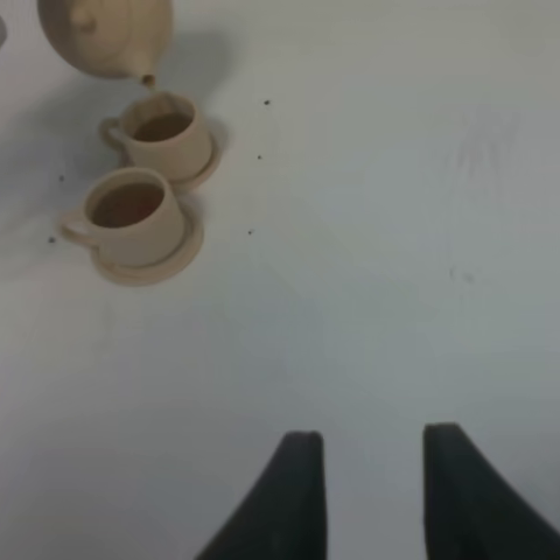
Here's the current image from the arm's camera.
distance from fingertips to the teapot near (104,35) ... 371 mm
